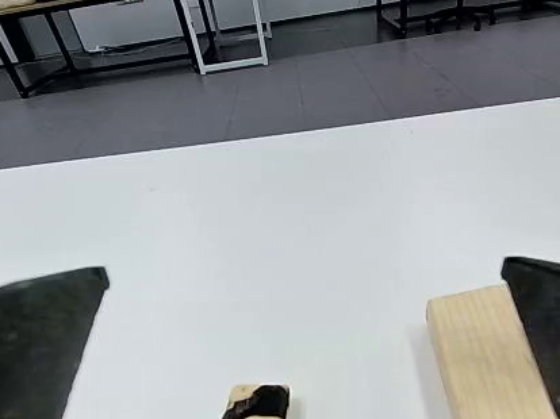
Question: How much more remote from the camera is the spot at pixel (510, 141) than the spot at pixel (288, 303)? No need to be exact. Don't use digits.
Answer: one hundred thirty millimetres

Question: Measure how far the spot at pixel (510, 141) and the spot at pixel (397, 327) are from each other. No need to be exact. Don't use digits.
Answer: two hundred forty-nine millimetres

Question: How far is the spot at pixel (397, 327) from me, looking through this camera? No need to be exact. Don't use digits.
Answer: two hundred twenty-two millimetres

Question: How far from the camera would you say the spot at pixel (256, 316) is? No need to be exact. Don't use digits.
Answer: two hundred forty-six millimetres

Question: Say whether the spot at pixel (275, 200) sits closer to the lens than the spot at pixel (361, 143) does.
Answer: yes

